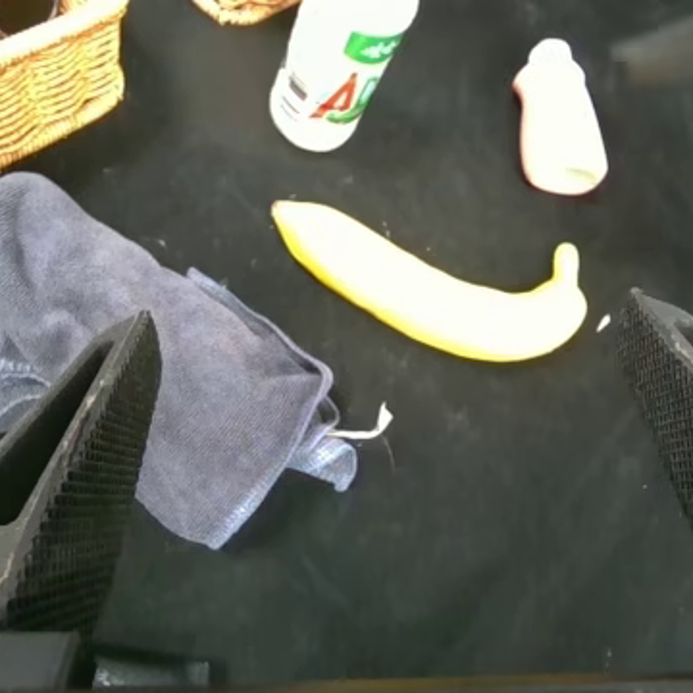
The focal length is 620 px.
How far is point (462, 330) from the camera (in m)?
0.311
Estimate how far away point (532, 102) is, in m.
0.403
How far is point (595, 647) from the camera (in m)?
0.294
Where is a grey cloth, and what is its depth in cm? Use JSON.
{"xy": [18, 251], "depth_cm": 24.5}
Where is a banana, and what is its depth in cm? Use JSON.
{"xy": [480, 324], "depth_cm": 31.3}
